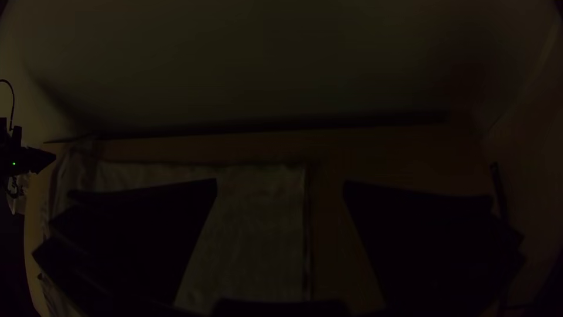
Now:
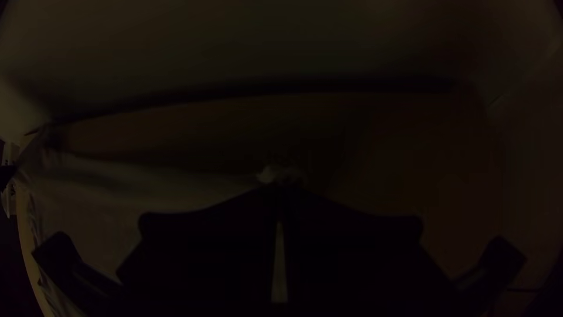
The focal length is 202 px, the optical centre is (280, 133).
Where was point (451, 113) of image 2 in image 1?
[441, 139]
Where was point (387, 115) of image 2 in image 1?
[381, 145]
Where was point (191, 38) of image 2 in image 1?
[223, 81]
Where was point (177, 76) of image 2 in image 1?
[208, 111]
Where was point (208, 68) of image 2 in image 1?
[234, 107]
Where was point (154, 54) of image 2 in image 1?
[191, 91]
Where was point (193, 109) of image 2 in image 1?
[221, 139]
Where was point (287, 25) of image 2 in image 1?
[297, 75]
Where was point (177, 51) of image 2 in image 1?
[210, 91]
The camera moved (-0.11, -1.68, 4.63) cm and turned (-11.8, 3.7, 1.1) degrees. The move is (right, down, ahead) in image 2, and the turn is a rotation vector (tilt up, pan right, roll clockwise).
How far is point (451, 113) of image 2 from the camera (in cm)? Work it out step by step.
Same point in image 1: (441, 139)
Lens distortion: too large to triangulate
Depth by eye ≈ 18.8 cm
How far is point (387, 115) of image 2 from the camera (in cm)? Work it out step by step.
Same point in image 1: (381, 145)
Lens distortion: too large to triangulate
Depth by eye ≈ 18.8 cm
